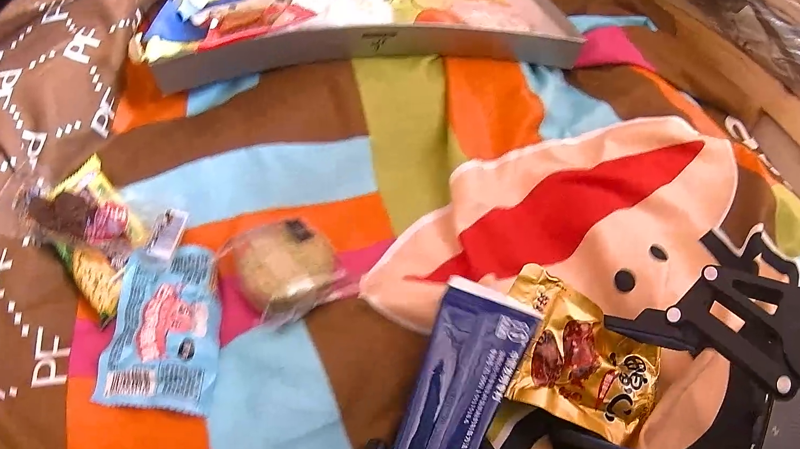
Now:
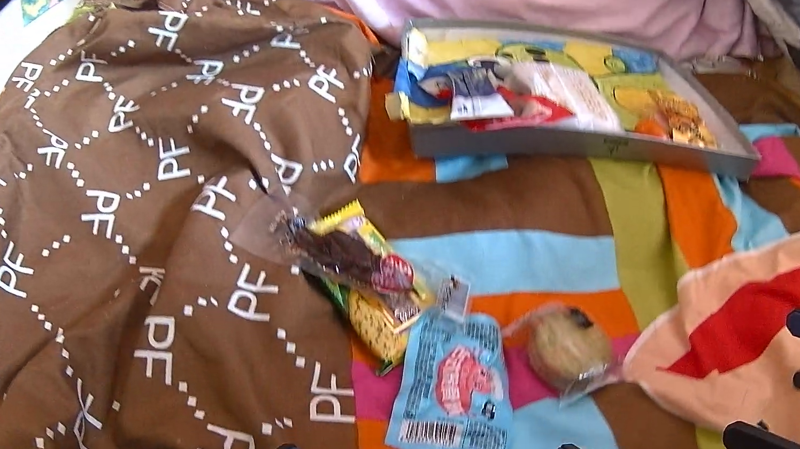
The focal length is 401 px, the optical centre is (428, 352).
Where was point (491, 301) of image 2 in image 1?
[211, 230]
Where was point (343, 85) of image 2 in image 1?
[99, 42]
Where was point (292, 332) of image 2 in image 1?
[20, 303]
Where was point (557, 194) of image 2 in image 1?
[304, 102]
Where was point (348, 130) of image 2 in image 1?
[98, 86]
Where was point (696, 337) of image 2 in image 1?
[469, 237]
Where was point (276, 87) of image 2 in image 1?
[32, 64]
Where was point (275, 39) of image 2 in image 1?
[45, 16]
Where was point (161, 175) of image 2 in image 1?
out of view
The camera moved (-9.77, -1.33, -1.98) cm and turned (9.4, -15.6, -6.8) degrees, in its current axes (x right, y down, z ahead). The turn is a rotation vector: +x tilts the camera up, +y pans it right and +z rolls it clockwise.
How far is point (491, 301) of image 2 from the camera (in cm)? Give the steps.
Match in image 1: (211, 230)
Lens distortion: too large to triangulate
Depth by eye ≈ 25.2 cm
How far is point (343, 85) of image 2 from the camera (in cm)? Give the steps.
Match in image 1: (99, 42)
Lens distortion: too large to triangulate
Depth by eye ≈ 25.8 cm
